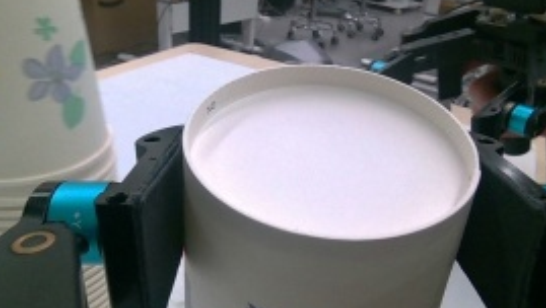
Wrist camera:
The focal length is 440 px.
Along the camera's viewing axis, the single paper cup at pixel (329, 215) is 0.078 metres out.
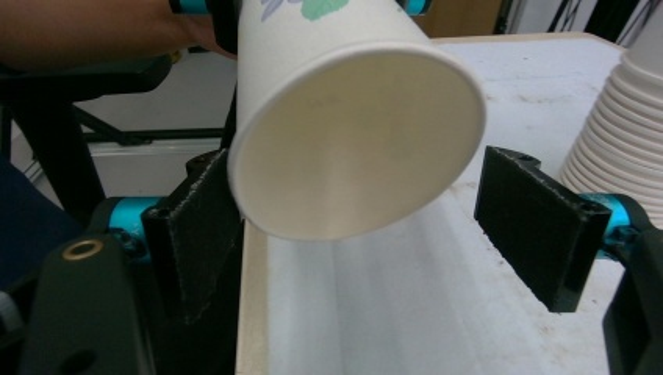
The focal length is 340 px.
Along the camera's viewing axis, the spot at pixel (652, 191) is 0.194 metres out.
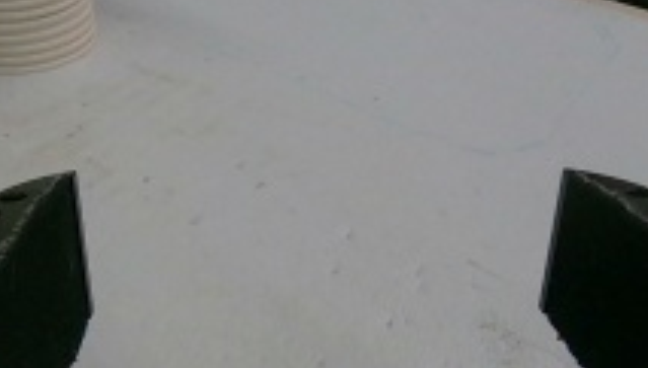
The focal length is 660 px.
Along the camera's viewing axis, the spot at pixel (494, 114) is 0.317 metres out.
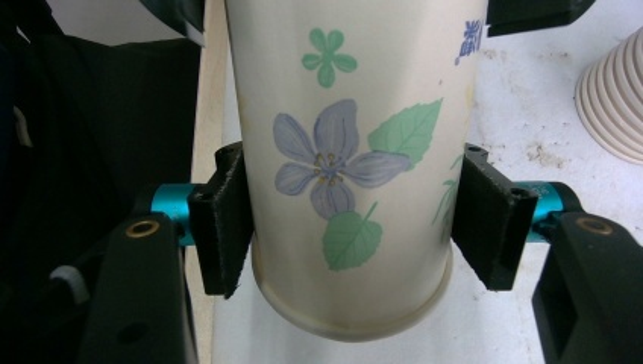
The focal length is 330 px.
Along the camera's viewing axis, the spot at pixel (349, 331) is 0.088 metres out.
